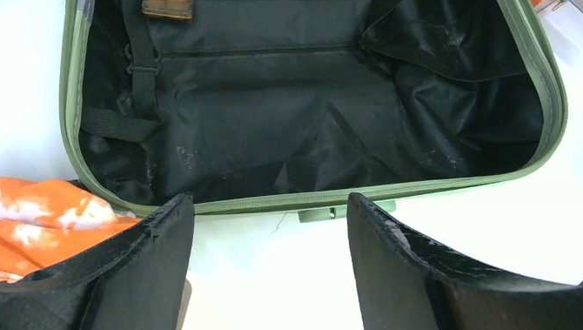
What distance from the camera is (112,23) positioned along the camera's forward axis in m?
0.363

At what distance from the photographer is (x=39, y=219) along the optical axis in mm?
203

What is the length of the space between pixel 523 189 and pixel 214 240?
346mm

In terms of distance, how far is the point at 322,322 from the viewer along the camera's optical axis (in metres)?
0.356

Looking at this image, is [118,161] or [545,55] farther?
[545,55]

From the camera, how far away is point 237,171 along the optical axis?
0.364 m

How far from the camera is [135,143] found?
13.34 inches

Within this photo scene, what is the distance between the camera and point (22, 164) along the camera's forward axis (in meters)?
0.352

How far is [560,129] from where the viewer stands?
1.044ft

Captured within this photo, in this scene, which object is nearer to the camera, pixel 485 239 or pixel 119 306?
pixel 119 306

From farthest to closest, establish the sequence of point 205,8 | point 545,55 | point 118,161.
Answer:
point 205,8
point 545,55
point 118,161

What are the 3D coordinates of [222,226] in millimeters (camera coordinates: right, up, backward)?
(-68, -60, -365)

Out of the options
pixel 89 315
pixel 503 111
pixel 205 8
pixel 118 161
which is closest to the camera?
pixel 89 315

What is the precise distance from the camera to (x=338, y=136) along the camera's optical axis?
0.384 metres

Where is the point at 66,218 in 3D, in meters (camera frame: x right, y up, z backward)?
(-0.127, -0.030, -0.206)

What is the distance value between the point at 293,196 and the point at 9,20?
1.261 feet

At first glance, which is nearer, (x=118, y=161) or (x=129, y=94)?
(x=118, y=161)

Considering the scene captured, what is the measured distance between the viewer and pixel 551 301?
0.045 m

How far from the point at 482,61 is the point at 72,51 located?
1.277 feet

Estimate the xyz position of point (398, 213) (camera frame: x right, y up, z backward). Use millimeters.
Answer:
(111, -51, -398)

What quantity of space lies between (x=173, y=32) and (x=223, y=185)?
0.603ft

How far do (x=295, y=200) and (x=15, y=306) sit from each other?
0.229 meters

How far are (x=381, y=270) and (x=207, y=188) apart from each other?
0.889 feet
